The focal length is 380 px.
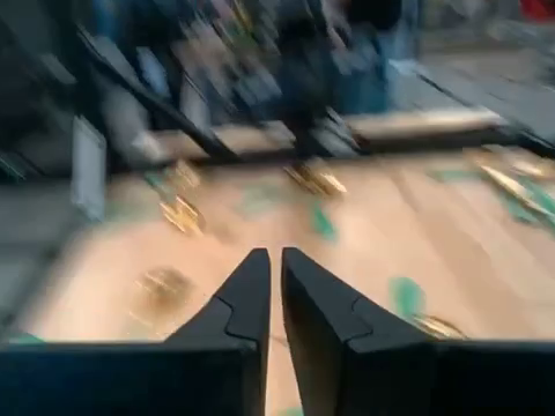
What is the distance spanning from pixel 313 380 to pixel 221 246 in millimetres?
413

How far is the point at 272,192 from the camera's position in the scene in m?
0.59

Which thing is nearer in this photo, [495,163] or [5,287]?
[5,287]

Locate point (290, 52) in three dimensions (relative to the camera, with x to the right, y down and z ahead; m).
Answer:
(0.015, -0.188, 0.459)

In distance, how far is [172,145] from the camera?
72.6 cm

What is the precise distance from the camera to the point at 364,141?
0.70 m

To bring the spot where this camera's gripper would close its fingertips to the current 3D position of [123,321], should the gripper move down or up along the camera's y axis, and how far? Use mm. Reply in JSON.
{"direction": "down", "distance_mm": 103}

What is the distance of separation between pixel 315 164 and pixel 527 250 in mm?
326

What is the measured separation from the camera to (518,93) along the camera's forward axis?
3.01 meters

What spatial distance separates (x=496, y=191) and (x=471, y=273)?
18.8cm

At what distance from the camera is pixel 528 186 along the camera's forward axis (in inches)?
22.07

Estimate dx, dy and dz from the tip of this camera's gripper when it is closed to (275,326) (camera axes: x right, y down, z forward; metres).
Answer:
(-0.002, 0.099, 0.265)

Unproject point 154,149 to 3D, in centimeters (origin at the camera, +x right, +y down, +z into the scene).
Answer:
(-24.3, -11.5, 72.0)

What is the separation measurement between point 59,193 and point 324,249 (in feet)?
1.59

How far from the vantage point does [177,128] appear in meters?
0.62

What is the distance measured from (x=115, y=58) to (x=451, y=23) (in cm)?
408.6

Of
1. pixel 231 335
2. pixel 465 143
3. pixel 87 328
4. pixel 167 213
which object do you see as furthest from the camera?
pixel 465 143

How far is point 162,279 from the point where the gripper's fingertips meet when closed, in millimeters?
364

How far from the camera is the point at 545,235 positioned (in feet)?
1.56

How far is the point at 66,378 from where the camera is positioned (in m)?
0.03

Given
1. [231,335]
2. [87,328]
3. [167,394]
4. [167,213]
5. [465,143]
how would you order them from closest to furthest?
[167,394], [231,335], [87,328], [167,213], [465,143]

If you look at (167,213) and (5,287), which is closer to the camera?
(5,287)

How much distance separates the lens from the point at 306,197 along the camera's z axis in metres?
0.58

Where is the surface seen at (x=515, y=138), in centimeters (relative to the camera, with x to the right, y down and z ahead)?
(39.0, -11.6, 66.1)

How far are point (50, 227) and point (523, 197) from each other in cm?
68.3

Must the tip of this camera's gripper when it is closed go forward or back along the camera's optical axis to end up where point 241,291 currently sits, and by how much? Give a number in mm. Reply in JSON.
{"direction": "back", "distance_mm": 32}

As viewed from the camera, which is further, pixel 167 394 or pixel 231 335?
pixel 231 335
